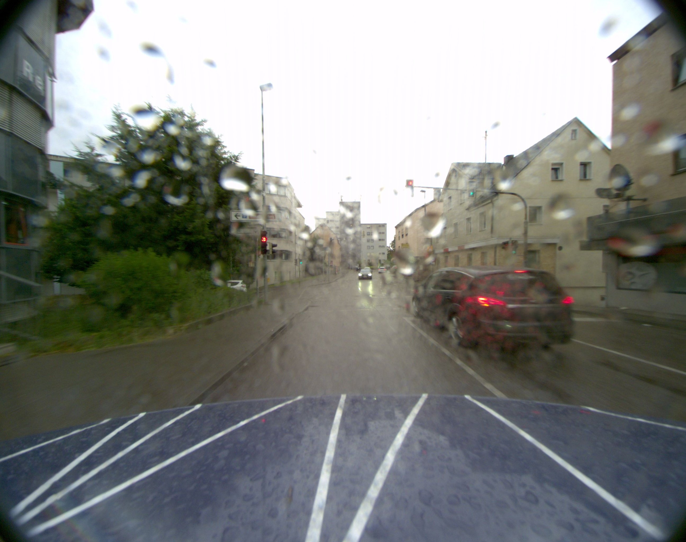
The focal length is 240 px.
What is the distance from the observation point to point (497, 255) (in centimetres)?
1600

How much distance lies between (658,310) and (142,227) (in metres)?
19.5

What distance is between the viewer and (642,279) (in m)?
8.35

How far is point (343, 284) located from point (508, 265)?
15.3 metres

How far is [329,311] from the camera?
1033 centimetres

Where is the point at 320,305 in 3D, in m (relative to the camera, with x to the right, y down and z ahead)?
(-1.24, 1.63, 12.45)

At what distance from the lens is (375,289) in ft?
65.7

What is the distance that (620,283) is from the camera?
9.00m

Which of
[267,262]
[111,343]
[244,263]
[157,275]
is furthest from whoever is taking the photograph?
[267,262]

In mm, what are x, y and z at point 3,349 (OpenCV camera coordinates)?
(-5696, 1260, 4020)

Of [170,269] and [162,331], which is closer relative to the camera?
[162,331]

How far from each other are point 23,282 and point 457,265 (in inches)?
1005

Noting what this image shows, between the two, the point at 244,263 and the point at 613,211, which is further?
the point at 244,263

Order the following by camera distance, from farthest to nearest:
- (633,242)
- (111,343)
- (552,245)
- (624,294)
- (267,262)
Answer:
(267,262)
(552,245)
(624,294)
(633,242)
(111,343)

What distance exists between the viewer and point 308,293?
63.2 feet

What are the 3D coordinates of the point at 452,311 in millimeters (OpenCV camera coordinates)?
(2195, 765, 4888)

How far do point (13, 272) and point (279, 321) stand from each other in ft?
27.1

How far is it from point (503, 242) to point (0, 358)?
64.7 ft

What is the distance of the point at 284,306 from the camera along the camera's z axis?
11.7 m

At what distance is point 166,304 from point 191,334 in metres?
0.95

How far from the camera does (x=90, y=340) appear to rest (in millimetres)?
5309

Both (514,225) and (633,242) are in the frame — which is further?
(514,225)

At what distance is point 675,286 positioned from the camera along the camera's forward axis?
7534 millimetres
